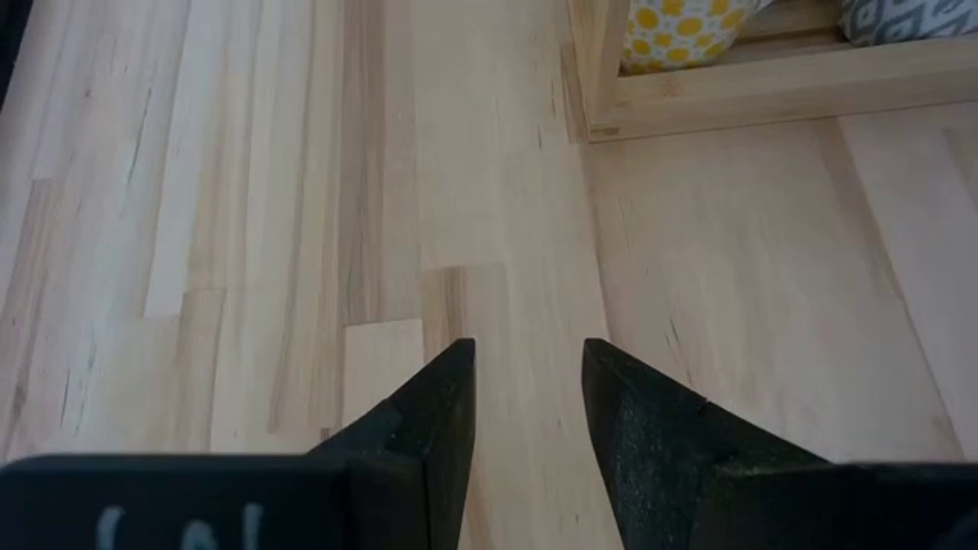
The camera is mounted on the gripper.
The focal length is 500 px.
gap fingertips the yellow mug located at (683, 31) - 7.7 inches
